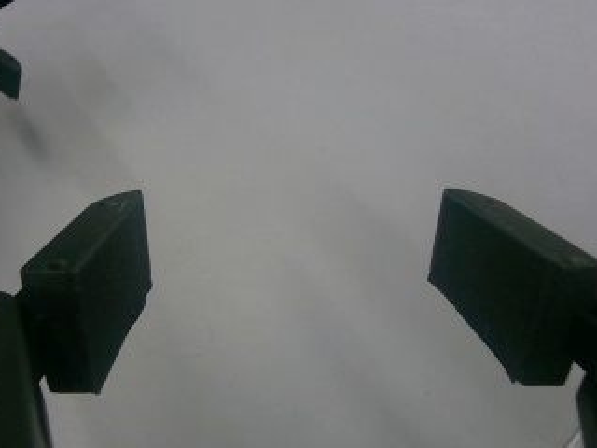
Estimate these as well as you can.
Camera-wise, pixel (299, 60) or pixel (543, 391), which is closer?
pixel (543, 391)
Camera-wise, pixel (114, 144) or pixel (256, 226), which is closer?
pixel (256, 226)
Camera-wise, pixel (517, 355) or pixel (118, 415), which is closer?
pixel (517, 355)
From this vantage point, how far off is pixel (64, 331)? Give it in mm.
67
